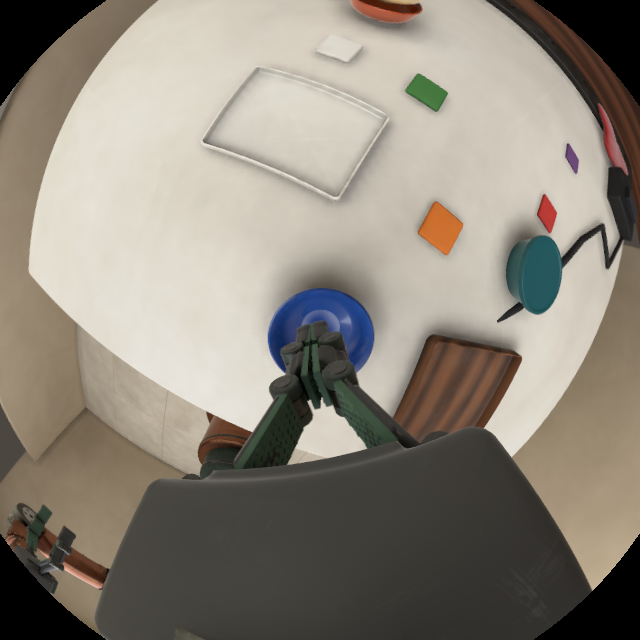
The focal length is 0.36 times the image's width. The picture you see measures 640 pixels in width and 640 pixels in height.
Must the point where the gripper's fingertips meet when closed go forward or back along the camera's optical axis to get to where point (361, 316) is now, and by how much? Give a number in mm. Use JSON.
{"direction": "forward", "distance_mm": 70}

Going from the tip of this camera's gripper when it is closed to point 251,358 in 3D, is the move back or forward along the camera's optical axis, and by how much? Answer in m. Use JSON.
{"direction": "forward", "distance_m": 0.120}

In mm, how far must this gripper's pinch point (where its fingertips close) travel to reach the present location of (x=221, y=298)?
155

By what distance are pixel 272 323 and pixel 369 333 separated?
99 millimetres

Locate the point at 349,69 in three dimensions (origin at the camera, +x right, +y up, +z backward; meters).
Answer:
(0.037, 0.315, -0.166)

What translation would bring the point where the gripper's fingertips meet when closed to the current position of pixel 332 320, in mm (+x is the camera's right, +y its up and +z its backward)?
(18, 19, -98)

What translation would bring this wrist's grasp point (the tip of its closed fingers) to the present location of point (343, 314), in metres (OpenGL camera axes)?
(0.030, 0.026, -0.092)

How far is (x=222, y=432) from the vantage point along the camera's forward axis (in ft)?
2.531

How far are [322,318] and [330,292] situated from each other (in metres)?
0.055

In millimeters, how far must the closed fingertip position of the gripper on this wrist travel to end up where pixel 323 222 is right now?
143

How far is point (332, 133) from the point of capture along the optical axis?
0.199 m

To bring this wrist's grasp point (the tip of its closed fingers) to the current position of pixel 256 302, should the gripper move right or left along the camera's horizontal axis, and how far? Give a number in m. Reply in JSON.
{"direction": "left", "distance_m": 0.072}

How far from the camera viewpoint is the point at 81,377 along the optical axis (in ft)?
3.913

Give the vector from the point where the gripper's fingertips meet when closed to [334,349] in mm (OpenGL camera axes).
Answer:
(12, 2, 31)

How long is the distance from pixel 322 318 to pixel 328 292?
55 mm

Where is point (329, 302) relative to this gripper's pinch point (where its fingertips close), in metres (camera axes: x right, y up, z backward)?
(0.014, 0.039, -0.085)

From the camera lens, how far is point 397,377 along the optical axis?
12.04 inches

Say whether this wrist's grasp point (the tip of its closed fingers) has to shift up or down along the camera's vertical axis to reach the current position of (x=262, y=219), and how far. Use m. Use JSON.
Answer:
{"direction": "up", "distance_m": 0.130}

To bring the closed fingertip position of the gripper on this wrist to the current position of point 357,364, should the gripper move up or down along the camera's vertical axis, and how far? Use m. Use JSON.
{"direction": "down", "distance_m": 0.029}

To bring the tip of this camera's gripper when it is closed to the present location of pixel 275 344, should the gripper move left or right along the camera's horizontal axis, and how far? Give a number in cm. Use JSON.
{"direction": "left", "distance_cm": 4.4}
